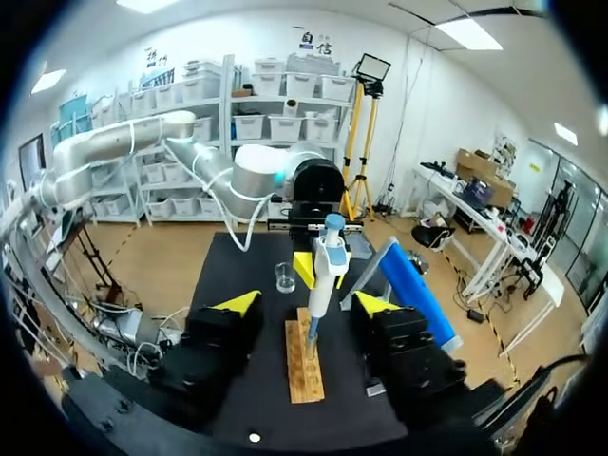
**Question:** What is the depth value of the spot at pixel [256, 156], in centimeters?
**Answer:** 37.9 cm

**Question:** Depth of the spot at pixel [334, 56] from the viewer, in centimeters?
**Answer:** 169.2 cm

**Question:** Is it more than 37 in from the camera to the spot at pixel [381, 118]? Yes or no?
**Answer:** yes

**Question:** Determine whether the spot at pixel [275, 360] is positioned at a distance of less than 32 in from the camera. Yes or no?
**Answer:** yes

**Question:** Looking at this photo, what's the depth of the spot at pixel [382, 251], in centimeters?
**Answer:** 45.3 cm

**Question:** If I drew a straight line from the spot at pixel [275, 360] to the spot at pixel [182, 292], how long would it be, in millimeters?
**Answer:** 1344 mm

